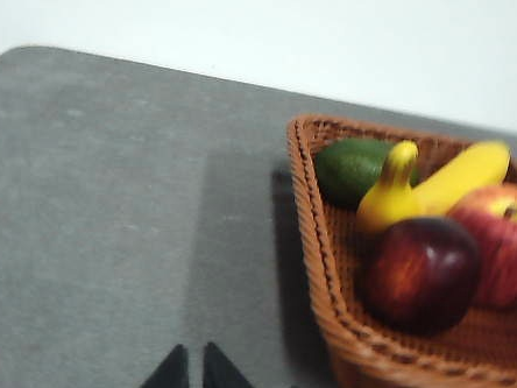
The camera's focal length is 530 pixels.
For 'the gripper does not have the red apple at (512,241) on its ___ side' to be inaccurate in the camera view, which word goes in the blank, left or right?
right
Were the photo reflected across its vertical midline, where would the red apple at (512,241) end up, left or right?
left
